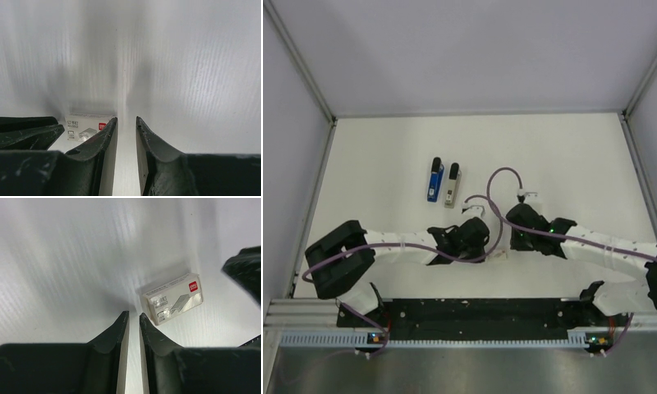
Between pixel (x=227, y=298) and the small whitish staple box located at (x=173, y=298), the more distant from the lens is pixel (x=227, y=298).
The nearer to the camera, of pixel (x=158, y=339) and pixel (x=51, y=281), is pixel (x=158, y=339).
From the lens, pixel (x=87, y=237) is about 12.0 centimetres away.
